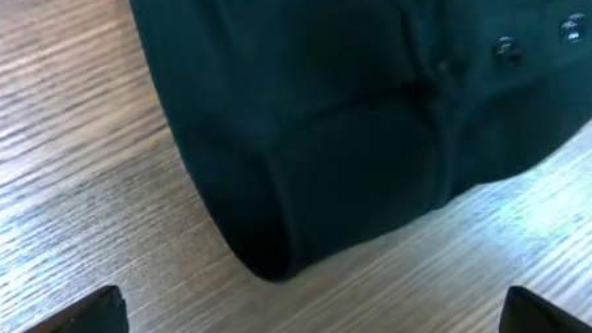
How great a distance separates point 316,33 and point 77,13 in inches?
3.06

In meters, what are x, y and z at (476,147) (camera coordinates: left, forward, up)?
(-0.076, 0.176, 0.008)

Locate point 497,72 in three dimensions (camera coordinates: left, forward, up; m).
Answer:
(-0.086, 0.176, 0.040)

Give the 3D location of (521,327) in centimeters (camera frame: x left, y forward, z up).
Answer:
(-4.6, 8.5, -3.3)

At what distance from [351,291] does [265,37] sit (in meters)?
0.101

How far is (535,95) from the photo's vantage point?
7.25 inches

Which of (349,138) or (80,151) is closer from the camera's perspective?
(80,151)

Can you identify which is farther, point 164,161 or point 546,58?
point 546,58

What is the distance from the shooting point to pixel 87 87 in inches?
5.33

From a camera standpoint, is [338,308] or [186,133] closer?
[186,133]

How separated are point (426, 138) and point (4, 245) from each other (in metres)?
0.148

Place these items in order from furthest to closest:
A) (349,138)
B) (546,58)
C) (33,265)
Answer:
1. (546,58)
2. (349,138)
3. (33,265)

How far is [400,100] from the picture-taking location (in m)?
0.165

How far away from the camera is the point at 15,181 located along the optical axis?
13.2cm

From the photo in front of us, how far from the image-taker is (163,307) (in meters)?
0.147

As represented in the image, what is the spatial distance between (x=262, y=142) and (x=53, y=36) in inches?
2.84

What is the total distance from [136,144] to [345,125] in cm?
7.3

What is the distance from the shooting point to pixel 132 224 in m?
0.142

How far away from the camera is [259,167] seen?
150 mm

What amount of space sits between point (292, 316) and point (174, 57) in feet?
0.333

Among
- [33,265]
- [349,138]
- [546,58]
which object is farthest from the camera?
[546,58]

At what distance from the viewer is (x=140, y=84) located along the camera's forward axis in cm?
14.0

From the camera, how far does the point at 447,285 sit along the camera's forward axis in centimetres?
18.0
